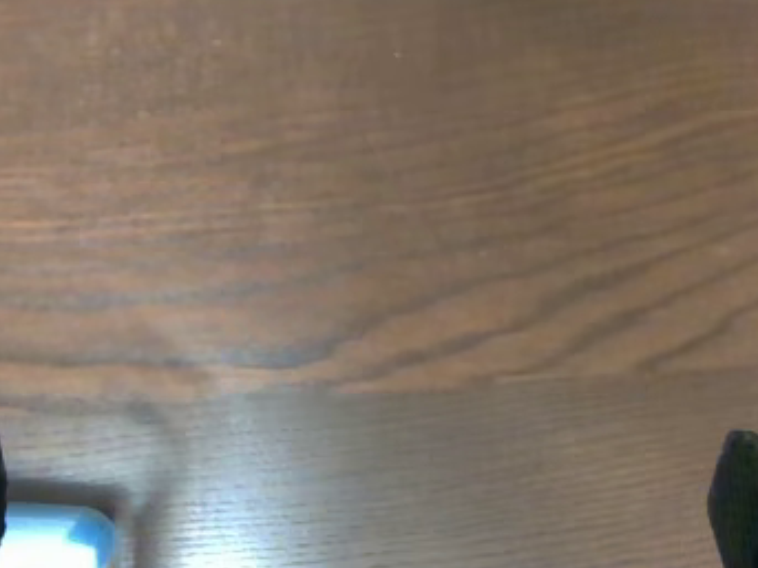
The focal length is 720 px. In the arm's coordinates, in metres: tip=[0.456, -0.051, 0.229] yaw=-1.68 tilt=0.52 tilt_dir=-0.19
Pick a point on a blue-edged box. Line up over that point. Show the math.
Blue-edged box: pixel (56, 547)
Where the gripper would land: (334, 343)
Gap right in the picture ≈ -0.114 m
Gap up in the picture ≈ -0.081 m
Picture right, in the arm's axes = (cos(yaw), sin(yaw)) = (cos(-1.68), sin(-1.68)) = (-0.109, -0.994)
Picture up, in the arm's axes = (-sin(yaw), cos(yaw)) = (0.994, -0.109)
Move = gap right × picture right + gap up × picture up = -0.114 × (-0.109, -0.994) + (-0.081) × (0.994, -0.109) = (-0.068, 0.122) m
New position = tip + move = (0.456, -0.051) + (-0.068, 0.122) = (0.388, 0.071) m
Distance to move = √((-0.068)² + 0.122²) = 0.140 m
Lined up before the move (within 0.02 m)? 0.140 ≥ 0.02, so no
